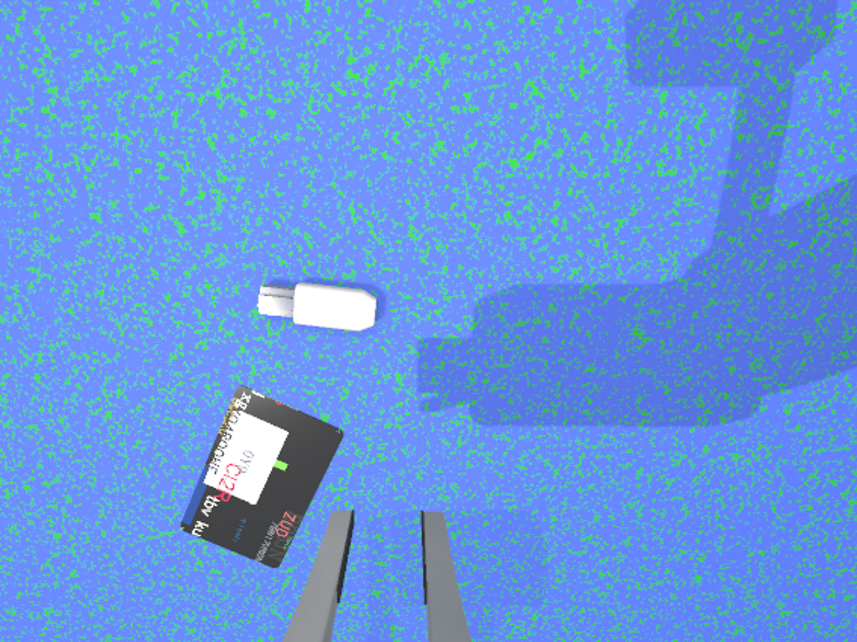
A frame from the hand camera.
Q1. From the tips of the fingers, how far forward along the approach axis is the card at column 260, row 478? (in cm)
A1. Approximately 6.5 cm.

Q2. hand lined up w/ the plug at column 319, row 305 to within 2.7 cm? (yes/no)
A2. No

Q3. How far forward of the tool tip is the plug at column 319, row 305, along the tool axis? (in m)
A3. Still 0.056 m.

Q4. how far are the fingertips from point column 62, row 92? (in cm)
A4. Close to 20.5 cm.

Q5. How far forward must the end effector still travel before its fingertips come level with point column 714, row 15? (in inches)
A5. Point column 714, row 15: 2.7 in.

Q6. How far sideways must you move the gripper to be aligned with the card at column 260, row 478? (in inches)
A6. 2.6 in left to line up with the card at column 260, row 478.

